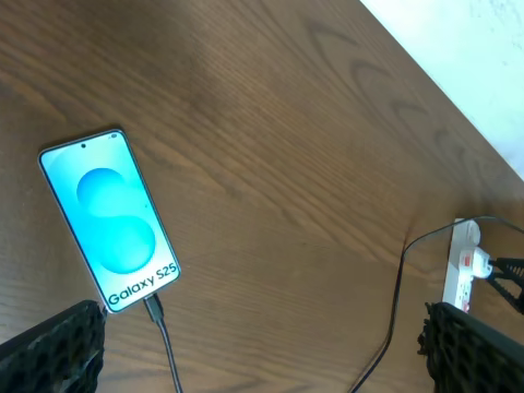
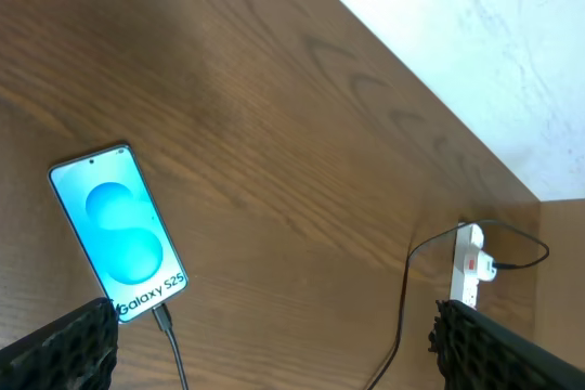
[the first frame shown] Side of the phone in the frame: left.
